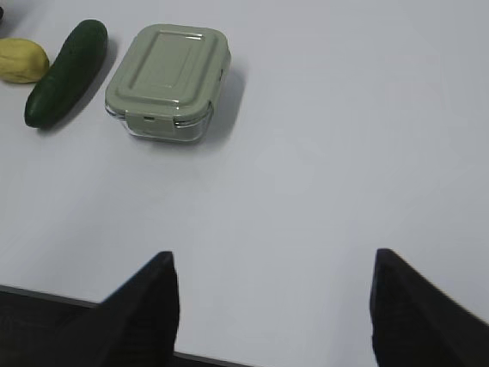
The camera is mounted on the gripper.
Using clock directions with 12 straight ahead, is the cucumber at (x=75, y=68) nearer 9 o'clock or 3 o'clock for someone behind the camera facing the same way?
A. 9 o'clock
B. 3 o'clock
A
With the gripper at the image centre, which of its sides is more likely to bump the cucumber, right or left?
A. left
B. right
A
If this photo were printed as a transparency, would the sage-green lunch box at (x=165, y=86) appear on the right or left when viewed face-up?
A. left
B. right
A
